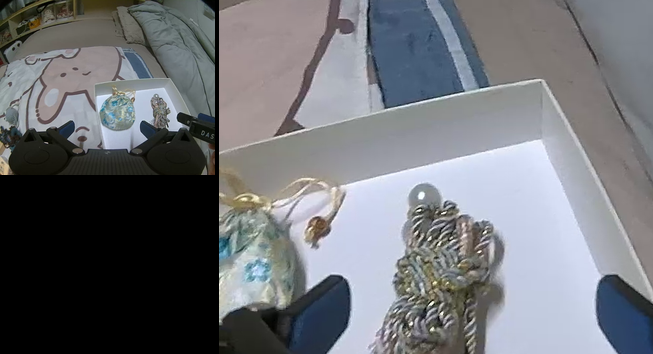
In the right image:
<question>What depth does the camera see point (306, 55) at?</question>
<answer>Roughly 40.6 cm.</answer>
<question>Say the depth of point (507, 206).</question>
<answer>Roughly 30.0 cm.</answer>
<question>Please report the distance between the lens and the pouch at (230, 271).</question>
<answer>Roughly 26.1 cm.</answer>
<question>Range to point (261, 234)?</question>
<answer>Roughly 26.9 cm.</answer>
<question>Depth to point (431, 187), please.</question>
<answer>Roughly 27.6 cm.</answer>
